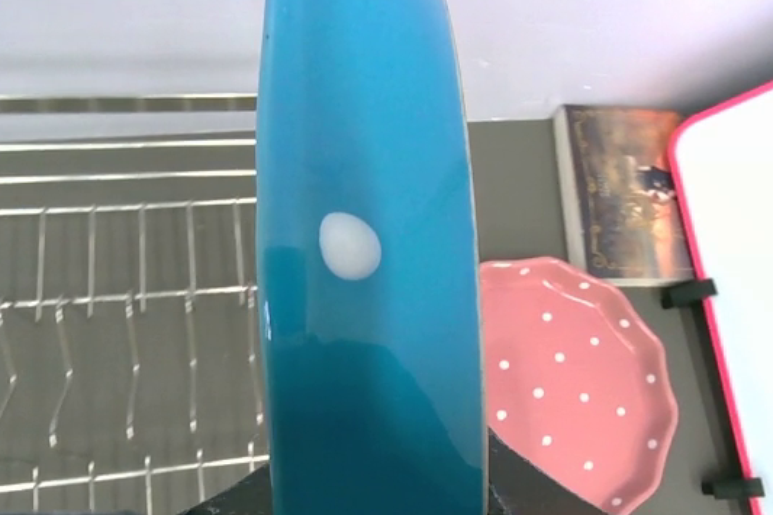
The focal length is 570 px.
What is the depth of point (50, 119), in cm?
37.2
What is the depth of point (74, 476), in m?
0.345
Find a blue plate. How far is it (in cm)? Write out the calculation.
Position in the image: (366, 213)
Endpoints: (263, 326), (477, 316)
Size in the image = √((477 − 263)² + (326 − 316)²) = 214 px
Real size ≈ 2.8 cm
Distance = focal length × real size ÷ size in the image = 570 × 2.8 ÷ 214 = 7.5 cm
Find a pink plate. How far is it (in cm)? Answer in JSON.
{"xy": [582, 402], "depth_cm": 40.2}
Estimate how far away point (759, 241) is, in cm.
39.7
